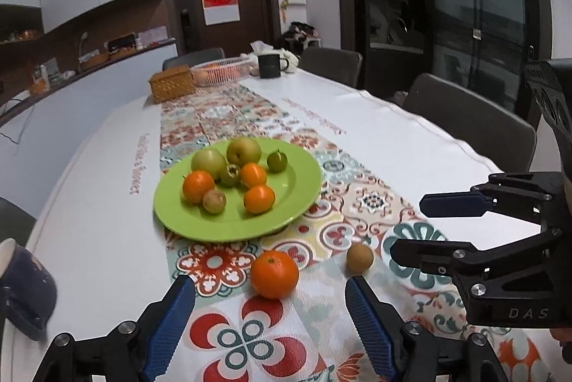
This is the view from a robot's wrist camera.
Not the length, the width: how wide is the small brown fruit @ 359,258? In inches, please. It's about 1.0 in across.
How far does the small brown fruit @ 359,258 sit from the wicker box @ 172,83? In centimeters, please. About 83.2 cm.
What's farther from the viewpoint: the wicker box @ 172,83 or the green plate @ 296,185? The wicker box, it's more distant.
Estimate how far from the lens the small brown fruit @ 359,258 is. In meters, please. I'd estimate 0.202 m.
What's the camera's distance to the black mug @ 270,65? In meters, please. The depth is 0.796 m.
